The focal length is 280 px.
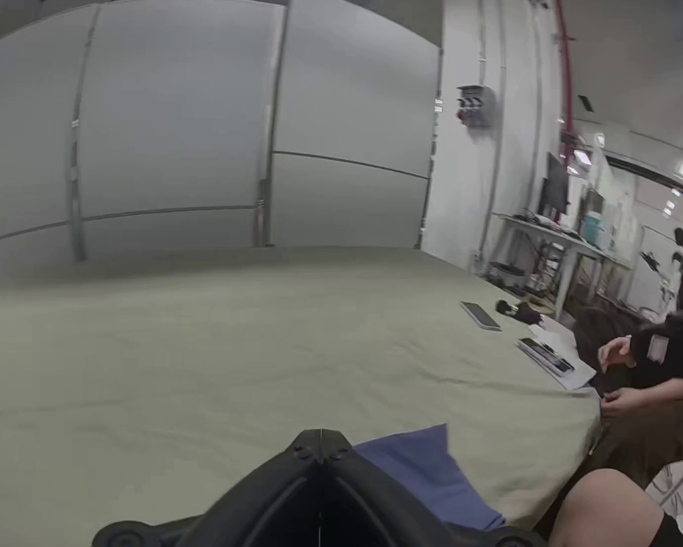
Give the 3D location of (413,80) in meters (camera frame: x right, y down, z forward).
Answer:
(0.515, -1.380, 1.677)

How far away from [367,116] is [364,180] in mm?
413

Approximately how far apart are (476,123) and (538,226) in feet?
3.834

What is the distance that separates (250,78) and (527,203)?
2.271m

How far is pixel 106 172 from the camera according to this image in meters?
1.006

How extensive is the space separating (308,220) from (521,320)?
1.225 meters

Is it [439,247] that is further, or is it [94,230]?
[439,247]

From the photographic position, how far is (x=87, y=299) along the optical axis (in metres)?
0.594

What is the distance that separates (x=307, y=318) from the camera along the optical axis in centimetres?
63.3

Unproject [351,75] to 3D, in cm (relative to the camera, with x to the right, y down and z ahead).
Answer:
(7.6, -121.4, 146.6)

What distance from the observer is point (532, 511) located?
0.213 metres

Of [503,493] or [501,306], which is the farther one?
[501,306]

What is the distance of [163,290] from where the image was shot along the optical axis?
0.707 metres

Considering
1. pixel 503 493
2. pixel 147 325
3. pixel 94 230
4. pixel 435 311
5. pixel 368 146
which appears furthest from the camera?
pixel 368 146

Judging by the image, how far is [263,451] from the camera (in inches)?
11.38

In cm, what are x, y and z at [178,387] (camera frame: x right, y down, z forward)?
(-25.8, 17.3, 36.6)

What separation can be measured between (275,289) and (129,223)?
99.0 cm

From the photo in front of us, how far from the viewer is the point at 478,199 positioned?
232.9cm

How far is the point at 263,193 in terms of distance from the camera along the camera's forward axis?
146.2cm

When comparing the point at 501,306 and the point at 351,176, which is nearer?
the point at 501,306

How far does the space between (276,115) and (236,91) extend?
0.256 m

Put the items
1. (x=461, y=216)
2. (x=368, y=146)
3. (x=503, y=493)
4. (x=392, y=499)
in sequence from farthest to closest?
(x=461, y=216) > (x=368, y=146) > (x=503, y=493) > (x=392, y=499)

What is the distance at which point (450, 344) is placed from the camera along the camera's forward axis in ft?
1.927
